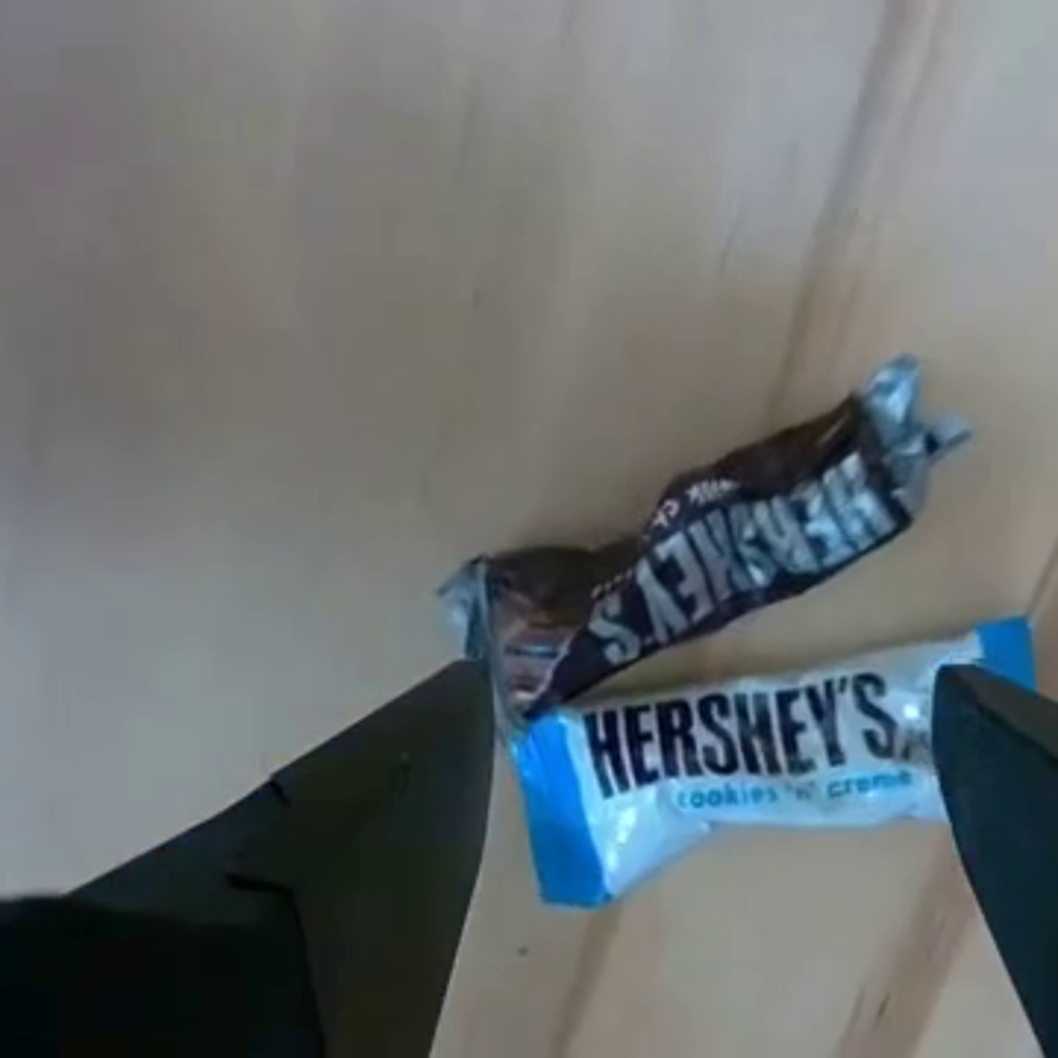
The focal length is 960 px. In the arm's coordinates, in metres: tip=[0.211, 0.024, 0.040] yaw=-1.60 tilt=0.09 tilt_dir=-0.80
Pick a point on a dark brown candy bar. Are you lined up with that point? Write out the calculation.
Dark brown candy bar: at (803, 501)
Spot straight below the gripper: (689, 610)
Error right in the picture ≈ 0.017 m
Error up in the picture ≈ 0.015 m
Picture right, in the arm's axes = (cos(yaw), sin(yaw)) = (cos(-1.60), sin(-1.60)) = (-0.029, -1.000)
Picture up, in the arm's axes = (-sin(yaw), cos(yaw)) = (1.000, -0.029)
Move = error right × picture right + error up × picture up = 0.017 × (-0.029, -1.000) + 0.015 × (1.000, -0.029) = (0.015, -0.017) m
Goal = tip + move = (0.211, 0.024) + (0.015, -0.017) = (0.226, 0.007) m
Length of the move = √(0.015² + (-0.017)²) = 0.023 m
Lined up (within 0.02 m)? 0.023 ≥ 0.02, so no
